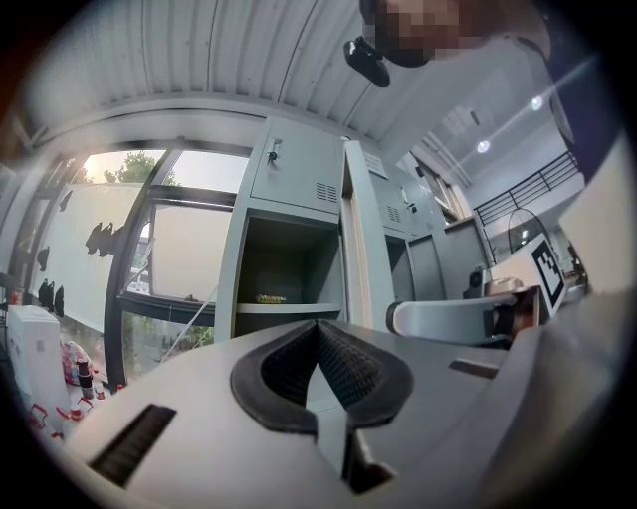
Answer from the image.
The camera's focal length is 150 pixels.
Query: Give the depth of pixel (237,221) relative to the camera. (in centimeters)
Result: 29.9 centimeters
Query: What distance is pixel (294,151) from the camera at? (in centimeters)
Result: 44.0 centimeters
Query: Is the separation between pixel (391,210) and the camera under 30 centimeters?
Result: nope
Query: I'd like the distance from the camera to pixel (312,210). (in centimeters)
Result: 38.6 centimeters
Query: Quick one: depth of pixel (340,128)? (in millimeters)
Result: 1312 millimeters
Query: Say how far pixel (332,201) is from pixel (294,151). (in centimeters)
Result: 21.9 centimeters
